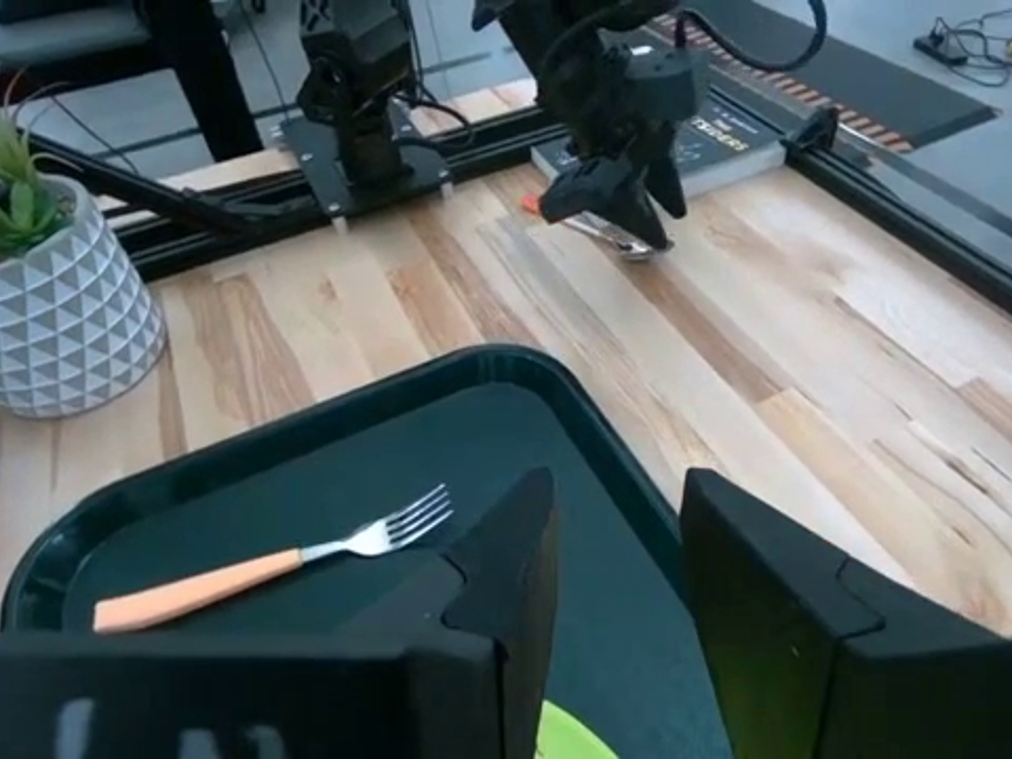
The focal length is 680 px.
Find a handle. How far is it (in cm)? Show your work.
Location: (129, 612)
Edges: (94, 622), (297, 566)
Size in the image = √((297 − 94)² + (622 − 566)²) = 211 px
Physical size ≈ 11.3 cm
Depth = focal length × physical size / size in the image = 680 × 11.3 / 211 = 36.4 cm
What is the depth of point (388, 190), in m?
0.65
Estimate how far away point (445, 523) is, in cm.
42.0
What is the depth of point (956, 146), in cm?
250.2
